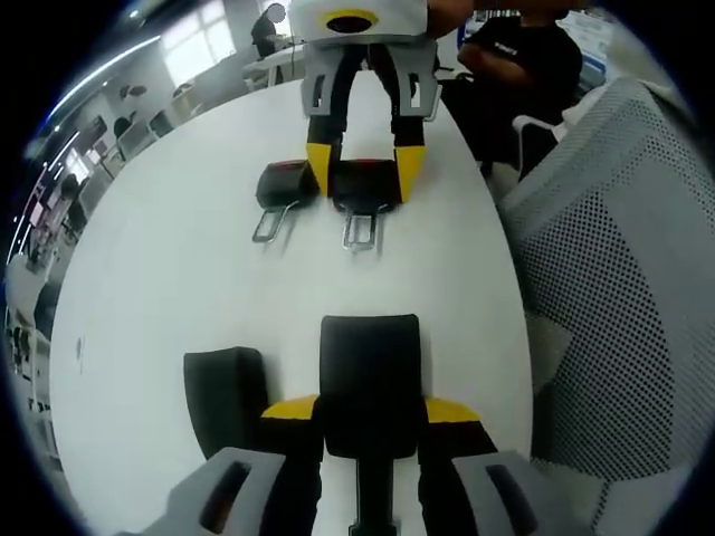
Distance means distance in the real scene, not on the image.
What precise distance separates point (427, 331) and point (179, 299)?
199 mm

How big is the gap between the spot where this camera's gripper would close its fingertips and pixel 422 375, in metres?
0.033

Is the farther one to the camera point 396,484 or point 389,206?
point 389,206

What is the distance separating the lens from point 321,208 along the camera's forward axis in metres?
0.185

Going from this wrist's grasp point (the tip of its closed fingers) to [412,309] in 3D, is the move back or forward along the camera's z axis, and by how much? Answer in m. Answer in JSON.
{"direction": "forward", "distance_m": 0.030}

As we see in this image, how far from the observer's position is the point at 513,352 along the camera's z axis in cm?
12.9

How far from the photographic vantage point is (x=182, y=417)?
0.384ft

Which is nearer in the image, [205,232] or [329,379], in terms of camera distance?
[329,379]

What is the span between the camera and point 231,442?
0.090 meters

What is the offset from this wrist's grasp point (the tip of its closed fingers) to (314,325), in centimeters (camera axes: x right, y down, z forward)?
(-3.5, -3.3, 2.9)

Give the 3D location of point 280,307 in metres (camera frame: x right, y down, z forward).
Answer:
(-0.056, 0.015, 0.151)

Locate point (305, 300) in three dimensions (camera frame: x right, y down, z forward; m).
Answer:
(-0.039, 0.011, 0.152)

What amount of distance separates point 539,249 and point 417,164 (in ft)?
0.383

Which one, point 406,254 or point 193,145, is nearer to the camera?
point 406,254

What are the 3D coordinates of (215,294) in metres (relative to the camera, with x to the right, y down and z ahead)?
(-0.116, 0.007, 0.157)

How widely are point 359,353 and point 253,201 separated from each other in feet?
0.574

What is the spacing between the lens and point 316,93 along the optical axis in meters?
0.136

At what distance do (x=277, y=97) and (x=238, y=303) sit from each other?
0.418m

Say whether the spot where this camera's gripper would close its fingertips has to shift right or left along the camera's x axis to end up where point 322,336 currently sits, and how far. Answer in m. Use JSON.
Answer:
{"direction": "left", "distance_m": 0.024}

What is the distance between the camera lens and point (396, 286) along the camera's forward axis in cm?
15.3

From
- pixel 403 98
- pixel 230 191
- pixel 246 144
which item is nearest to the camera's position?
pixel 403 98

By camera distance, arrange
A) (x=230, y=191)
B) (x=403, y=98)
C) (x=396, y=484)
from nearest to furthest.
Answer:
(x=396, y=484)
(x=403, y=98)
(x=230, y=191)

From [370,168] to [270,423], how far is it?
0.175 meters

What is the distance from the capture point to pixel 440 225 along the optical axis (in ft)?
0.565

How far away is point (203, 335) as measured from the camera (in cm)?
14.4

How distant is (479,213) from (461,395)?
0.142 meters

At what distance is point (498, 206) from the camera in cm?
18.4
